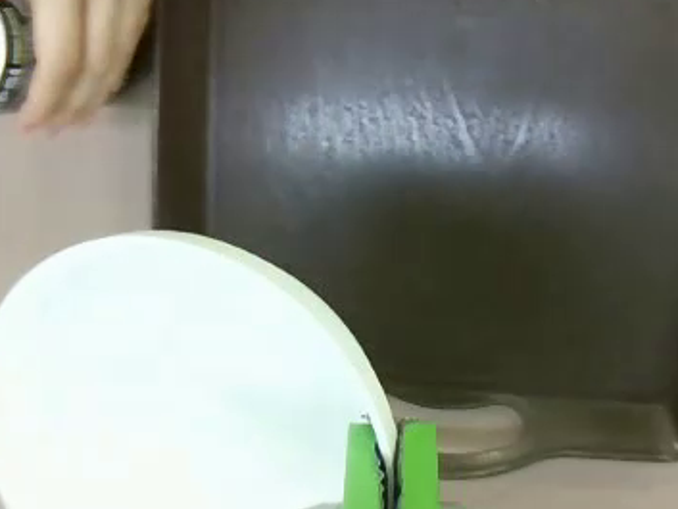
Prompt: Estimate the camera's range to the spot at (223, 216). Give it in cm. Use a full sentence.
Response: The picture puts the spot at (223, 216) at a depth of 35.1cm.

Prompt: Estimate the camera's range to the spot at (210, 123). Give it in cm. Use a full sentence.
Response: The picture puts the spot at (210, 123) at a depth of 34.1cm.

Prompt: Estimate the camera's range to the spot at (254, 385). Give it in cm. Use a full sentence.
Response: The picture puts the spot at (254, 385) at a depth of 16.6cm.

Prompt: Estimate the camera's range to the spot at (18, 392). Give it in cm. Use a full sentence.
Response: The picture puts the spot at (18, 392) at a depth of 17.3cm.

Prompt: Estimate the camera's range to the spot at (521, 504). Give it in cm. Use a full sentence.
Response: The picture puts the spot at (521, 504) at a depth of 34.9cm.

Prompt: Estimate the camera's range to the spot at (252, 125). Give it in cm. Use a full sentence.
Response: The picture puts the spot at (252, 125) at a depth of 33.7cm.

